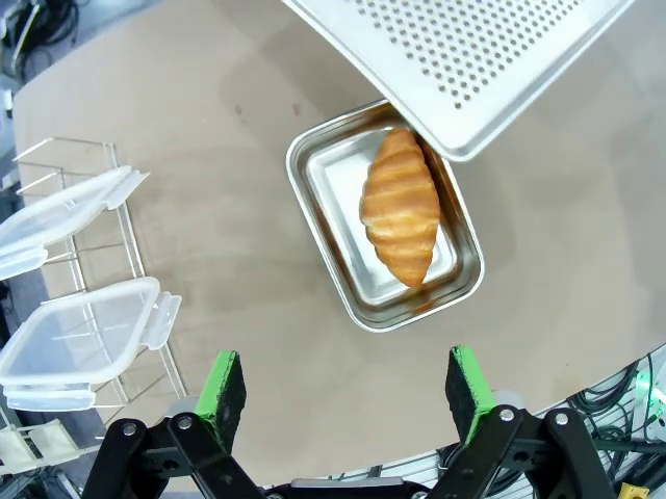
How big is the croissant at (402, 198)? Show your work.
Actual size ≈ 12.1 cm
Edges: (389, 268), (414, 139)
Apparent size = √((414 - 389)² + (268 - 139)²) = 131 px
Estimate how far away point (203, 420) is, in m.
0.095
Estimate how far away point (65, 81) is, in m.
0.350
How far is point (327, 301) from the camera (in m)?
0.376
